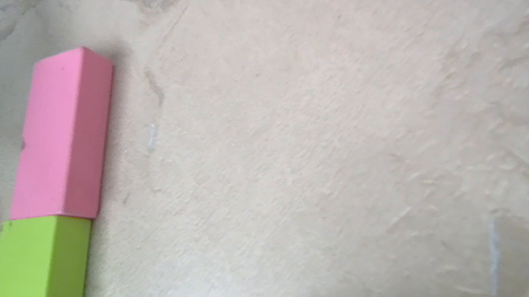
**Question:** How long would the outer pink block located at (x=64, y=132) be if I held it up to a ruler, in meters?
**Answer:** 0.059

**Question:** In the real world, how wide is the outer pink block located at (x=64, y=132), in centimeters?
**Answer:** 3.2

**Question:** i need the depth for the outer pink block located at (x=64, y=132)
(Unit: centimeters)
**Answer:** 13.5

